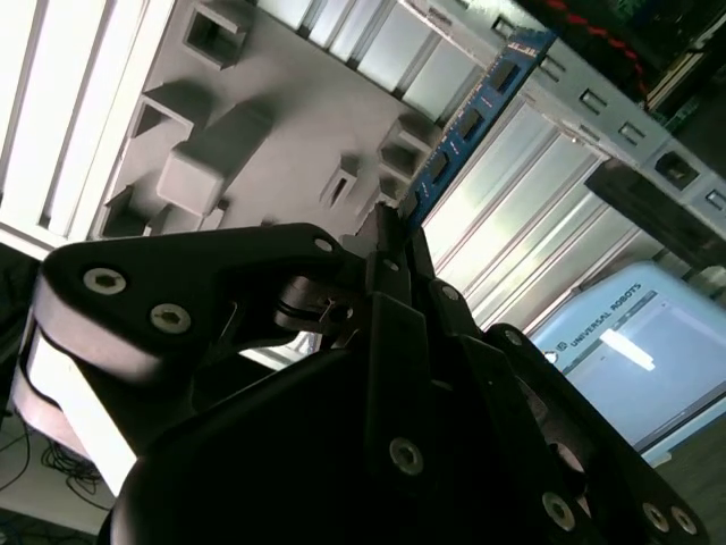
Camera-to-pixel [209, 166] range?
Its depth is about 21.6 cm.
i need the depth for pixel [93, 428]
I'd estimate 7.1 cm.
Tell me how far into the scene pixel [216, 41] sits, measured from the camera.
Maybe 29.6 cm.
Which of pixel [33, 379] or pixel [624, 374] is the shorter distance from the camera?
Should be pixel [33, 379].
what depth is pixel [81, 313] at
The camera is 6.9 cm from pixel [81, 313].
